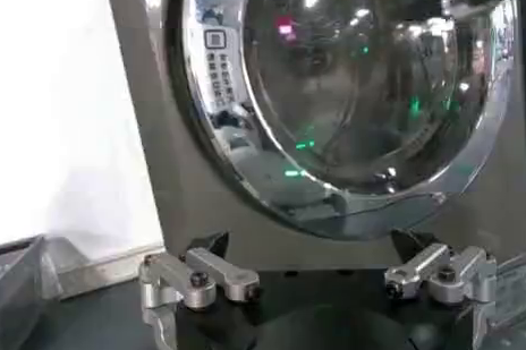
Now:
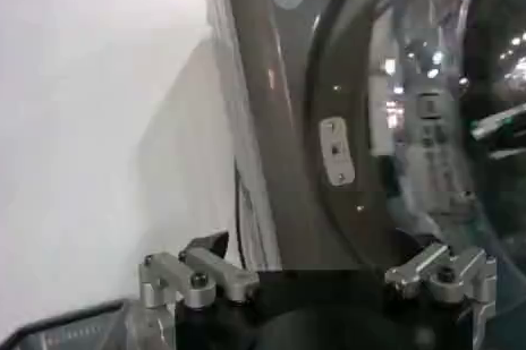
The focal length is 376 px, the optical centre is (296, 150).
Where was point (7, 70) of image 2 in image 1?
out of view
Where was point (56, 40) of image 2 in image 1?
out of view
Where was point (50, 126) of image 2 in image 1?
out of view
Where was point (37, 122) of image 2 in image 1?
out of view
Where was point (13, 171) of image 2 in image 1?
out of view
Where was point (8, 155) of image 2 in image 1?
out of view
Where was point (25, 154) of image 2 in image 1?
out of view
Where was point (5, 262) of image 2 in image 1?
out of view
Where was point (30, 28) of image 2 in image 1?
out of view
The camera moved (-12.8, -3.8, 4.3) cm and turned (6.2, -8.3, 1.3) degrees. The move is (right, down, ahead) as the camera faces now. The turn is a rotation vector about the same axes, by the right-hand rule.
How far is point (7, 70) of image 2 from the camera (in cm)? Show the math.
Match in image 1: out of view, so can't triangulate
Depth ≈ 107.7 cm
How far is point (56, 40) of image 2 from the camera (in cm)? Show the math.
Match in image 1: out of view, so can't triangulate
Depth ≈ 110.7 cm
